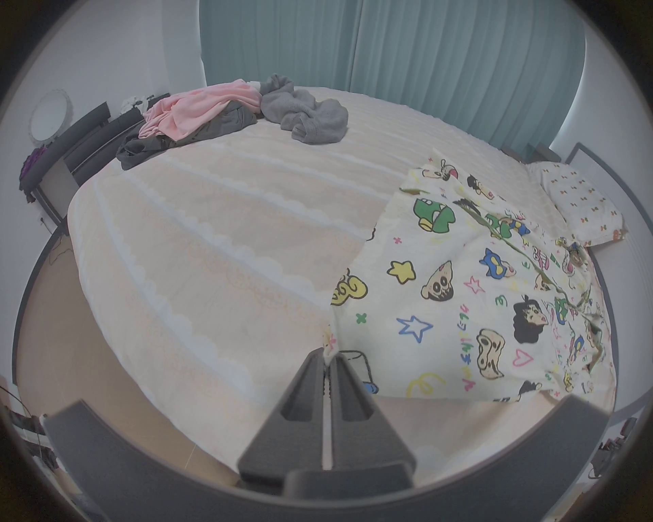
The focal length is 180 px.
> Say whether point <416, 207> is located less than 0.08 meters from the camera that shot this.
nope
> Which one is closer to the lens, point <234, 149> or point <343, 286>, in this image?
point <343, 286>
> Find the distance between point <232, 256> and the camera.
~0.143 meters
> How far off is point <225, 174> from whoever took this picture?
~0.216 meters
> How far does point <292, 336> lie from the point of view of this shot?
~0.112 meters
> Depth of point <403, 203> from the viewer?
~0.164 meters
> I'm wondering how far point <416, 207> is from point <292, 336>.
~0.158 meters
